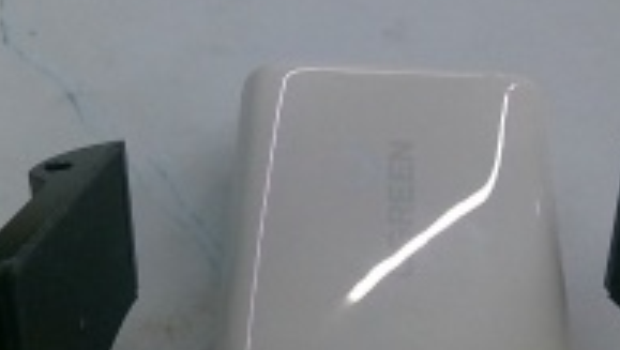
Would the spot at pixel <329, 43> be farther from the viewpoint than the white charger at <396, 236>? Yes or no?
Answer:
yes
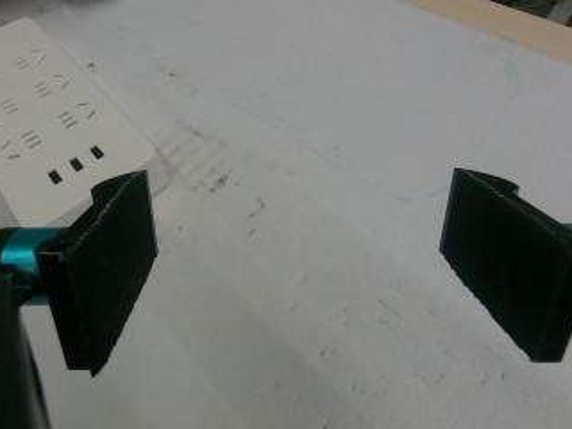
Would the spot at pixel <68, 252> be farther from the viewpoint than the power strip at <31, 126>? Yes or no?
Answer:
no
